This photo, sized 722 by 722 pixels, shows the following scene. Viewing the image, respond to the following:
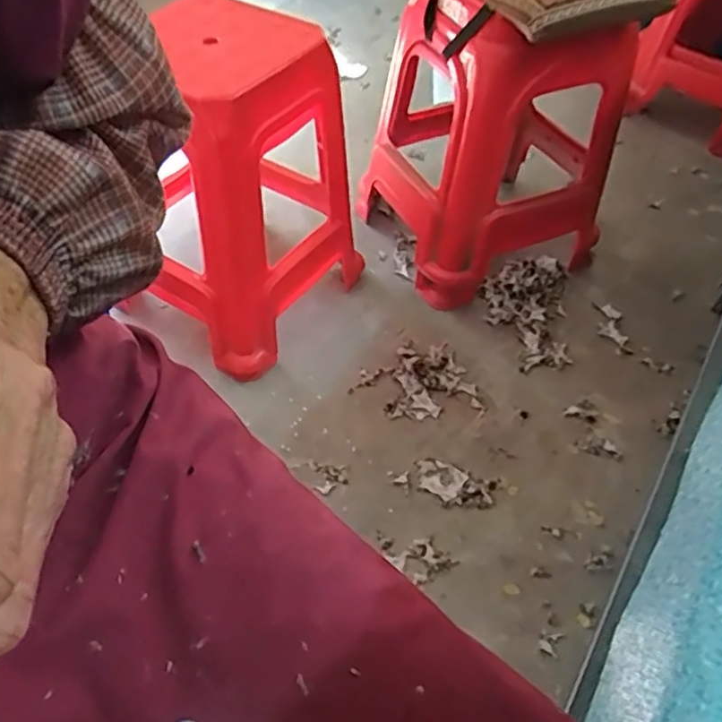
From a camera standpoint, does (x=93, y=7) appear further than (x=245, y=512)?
No

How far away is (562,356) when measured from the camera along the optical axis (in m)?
1.261

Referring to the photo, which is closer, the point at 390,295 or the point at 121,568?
the point at 121,568

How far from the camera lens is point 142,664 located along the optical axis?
0.992ft

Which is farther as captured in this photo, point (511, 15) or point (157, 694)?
point (511, 15)

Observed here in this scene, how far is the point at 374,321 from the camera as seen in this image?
130.2 cm

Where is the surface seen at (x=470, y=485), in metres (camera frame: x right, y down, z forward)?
(0.171, 0.200, 1.066)

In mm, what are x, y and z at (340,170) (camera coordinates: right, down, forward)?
(-41, -341, 1183)

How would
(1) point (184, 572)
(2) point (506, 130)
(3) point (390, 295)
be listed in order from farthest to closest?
(3) point (390, 295), (2) point (506, 130), (1) point (184, 572)

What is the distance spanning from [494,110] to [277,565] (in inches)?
39.00

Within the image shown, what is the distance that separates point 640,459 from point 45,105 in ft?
3.543

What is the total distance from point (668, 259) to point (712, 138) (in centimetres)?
65.9

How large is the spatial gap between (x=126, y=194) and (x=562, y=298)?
120.0 centimetres

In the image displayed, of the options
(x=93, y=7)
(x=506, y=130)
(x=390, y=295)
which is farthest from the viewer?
(x=390, y=295)

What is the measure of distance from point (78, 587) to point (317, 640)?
115mm

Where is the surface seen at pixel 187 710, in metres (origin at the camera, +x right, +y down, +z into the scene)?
(-0.083, 0.168, 0.300)

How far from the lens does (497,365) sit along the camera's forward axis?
48.94 inches

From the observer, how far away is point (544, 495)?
1.065 metres

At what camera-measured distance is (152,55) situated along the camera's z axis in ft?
0.971

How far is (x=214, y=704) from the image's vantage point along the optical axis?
301mm

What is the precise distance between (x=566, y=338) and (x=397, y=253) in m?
0.402

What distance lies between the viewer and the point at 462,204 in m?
1.208

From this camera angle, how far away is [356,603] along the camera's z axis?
31.1 cm
